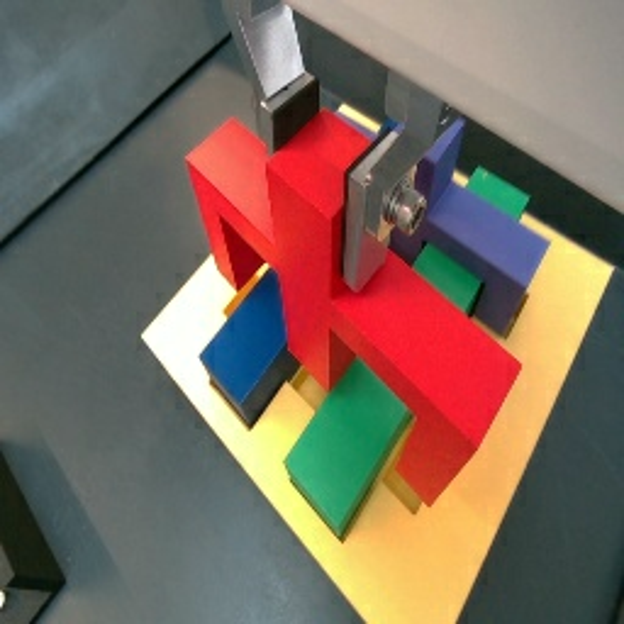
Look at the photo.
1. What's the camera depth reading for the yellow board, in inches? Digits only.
7.7
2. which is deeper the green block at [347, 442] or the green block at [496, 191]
green block at [496, 191]
